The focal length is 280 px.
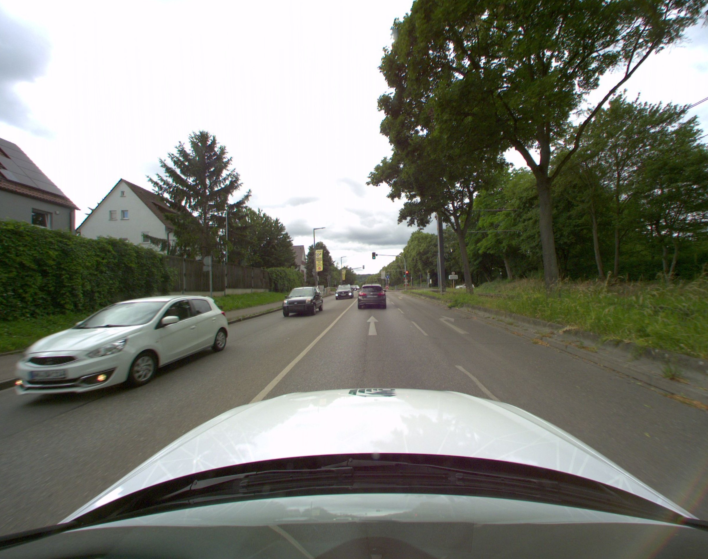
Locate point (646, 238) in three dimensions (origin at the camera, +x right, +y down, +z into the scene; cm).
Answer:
(1987, -274, 1826)

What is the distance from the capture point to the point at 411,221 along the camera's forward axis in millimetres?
18922

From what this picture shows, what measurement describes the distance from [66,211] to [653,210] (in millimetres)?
39566

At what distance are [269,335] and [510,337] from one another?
23.7 feet

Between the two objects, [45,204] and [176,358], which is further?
[45,204]

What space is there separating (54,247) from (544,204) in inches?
680

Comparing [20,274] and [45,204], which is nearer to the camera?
[20,274]

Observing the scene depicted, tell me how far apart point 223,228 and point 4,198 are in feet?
40.8

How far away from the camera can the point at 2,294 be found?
8.95 m

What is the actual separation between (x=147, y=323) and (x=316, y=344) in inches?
137

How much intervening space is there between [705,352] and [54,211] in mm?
32314

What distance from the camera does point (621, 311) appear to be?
5682 mm

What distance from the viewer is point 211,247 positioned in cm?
2551

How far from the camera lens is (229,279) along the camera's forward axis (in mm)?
23693

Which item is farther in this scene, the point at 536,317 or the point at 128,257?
the point at 128,257

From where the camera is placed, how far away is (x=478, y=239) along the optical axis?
141 feet

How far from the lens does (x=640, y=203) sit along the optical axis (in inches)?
797

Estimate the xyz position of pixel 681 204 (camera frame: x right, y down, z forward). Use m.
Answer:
(19.41, -4.39, 15.88)

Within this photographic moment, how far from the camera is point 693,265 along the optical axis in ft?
54.0

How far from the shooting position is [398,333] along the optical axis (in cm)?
836

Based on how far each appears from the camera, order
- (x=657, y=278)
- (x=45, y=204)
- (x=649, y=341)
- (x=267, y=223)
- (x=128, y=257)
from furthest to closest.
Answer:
(x=267, y=223) > (x=45, y=204) > (x=657, y=278) > (x=128, y=257) > (x=649, y=341)

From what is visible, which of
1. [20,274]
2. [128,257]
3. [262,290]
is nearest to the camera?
[20,274]

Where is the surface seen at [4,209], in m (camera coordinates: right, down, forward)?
(-21.54, -4.25, 18.69)
